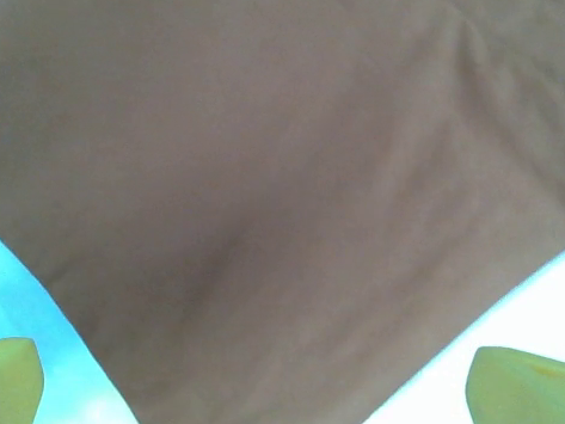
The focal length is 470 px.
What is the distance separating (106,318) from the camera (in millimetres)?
208

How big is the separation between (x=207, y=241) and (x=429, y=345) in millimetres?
108

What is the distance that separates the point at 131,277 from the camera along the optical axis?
0.699 feet

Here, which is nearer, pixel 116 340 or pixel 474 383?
pixel 474 383

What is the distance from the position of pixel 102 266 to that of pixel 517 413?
0.180m

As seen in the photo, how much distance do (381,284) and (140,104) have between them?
0.455ft

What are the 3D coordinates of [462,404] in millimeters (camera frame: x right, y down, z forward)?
(77, 82, 209)

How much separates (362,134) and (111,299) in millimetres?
137

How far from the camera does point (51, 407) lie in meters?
0.214

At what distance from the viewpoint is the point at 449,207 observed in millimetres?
213

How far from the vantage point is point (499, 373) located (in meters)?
0.087

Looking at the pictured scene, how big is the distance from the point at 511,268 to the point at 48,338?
0.212 meters

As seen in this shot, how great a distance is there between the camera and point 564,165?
212mm

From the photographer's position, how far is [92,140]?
0.218 meters

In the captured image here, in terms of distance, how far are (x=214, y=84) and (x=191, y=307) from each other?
10.4cm

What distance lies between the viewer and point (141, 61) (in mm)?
218

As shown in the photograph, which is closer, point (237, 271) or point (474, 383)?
point (474, 383)

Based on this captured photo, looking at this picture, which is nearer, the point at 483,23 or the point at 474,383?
the point at 474,383

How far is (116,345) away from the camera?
0.205m

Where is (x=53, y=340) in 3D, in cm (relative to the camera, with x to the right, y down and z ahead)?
(-10.7, 6.0, 21.4)

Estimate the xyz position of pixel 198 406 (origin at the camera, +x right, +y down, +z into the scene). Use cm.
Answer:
(-3.6, 8.4, 20.4)
